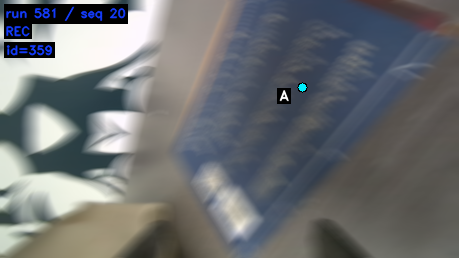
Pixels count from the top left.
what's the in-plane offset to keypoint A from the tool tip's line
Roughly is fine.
2 inches right; 2 inches up.
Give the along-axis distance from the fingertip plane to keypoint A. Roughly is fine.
3 inches.
